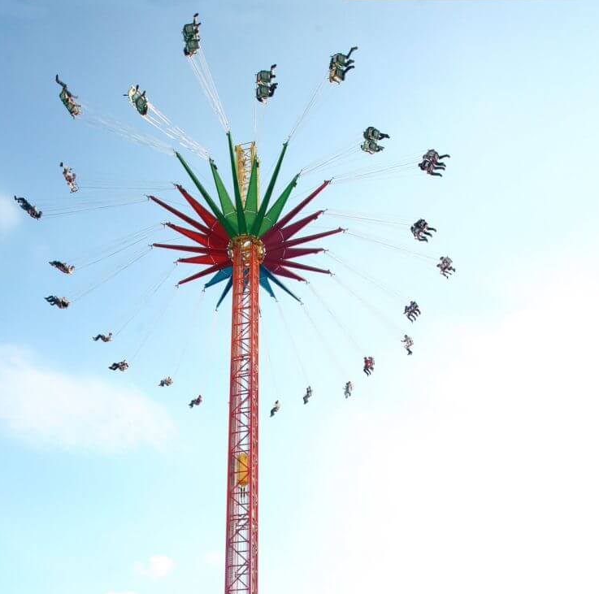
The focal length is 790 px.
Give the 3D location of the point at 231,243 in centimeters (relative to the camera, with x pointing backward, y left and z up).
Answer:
(-4500, 388, 305)

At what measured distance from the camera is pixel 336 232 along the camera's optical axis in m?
43.9

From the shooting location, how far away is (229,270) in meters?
45.9

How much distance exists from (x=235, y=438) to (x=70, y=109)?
65.3 feet

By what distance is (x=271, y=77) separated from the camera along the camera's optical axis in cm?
4229

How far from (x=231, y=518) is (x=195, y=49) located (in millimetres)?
25005

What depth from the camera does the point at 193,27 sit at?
141 feet

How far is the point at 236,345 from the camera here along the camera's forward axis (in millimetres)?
44782

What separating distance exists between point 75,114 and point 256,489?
879 inches

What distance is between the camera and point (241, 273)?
44.7 m

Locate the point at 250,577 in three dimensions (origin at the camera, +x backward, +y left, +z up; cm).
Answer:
(-3828, 236, -1356)

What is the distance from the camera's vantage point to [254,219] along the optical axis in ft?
144

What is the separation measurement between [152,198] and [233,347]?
940 cm

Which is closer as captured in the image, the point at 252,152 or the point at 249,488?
the point at 249,488

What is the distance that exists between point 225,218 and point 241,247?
6.39 feet

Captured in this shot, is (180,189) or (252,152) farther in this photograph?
(252,152)

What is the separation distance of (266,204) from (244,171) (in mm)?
8148

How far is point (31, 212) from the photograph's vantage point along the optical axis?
42385 mm

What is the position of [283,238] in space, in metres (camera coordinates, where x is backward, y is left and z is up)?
(-44.00, 0.90, 3.25)

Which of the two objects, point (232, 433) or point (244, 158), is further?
point (244, 158)

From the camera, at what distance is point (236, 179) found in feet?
138
